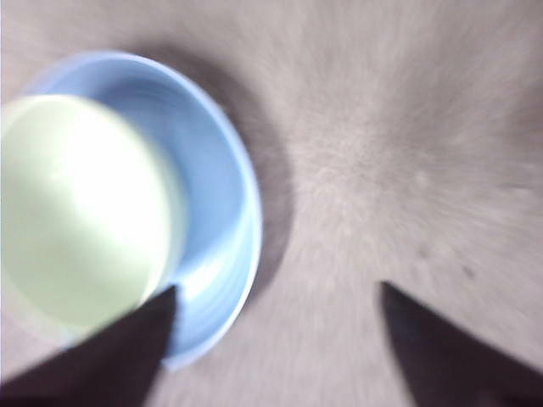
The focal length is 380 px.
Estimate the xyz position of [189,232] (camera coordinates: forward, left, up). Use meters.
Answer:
(0.239, 0.055, -0.019)

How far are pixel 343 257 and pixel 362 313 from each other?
34 mm

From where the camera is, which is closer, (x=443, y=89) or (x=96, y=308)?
(x=443, y=89)

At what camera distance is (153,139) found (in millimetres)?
241

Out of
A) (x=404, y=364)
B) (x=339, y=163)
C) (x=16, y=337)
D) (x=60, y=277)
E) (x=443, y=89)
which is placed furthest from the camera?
(x=16, y=337)

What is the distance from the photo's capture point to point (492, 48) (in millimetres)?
180

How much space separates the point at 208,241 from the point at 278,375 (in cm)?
9.4

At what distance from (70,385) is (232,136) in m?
0.153

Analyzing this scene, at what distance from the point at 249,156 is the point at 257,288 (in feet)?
0.267

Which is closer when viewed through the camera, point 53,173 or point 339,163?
point 339,163

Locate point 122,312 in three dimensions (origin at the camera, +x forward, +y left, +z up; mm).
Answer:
(207, 84, -59)

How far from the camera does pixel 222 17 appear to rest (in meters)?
0.220

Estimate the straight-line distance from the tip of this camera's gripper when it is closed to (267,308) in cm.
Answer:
11.8

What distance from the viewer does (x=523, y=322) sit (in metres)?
0.193

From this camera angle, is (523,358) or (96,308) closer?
(523,358)

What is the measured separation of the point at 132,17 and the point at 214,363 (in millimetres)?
227

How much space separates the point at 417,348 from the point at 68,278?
0.697 ft

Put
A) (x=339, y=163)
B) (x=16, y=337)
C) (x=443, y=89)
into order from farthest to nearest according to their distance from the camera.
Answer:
(x=16, y=337), (x=339, y=163), (x=443, y=89)

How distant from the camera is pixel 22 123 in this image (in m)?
0.204

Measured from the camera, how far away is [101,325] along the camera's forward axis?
0.672ft

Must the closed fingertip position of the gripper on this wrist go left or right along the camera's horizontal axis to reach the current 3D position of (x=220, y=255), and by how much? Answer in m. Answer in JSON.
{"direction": "left", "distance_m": 0.037}

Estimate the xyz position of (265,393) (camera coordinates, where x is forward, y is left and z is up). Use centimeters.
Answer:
(24.3, 0.8, -12.1)

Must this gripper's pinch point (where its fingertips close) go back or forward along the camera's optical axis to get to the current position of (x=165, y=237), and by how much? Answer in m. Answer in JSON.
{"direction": "forward", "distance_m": 0.070}

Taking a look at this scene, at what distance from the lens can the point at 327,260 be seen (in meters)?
0.219

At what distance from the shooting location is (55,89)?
0.786 feet

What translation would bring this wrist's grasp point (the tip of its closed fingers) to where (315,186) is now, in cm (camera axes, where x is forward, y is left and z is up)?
(9.3, -2.0, 3.8)

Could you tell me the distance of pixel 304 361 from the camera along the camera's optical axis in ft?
0.762
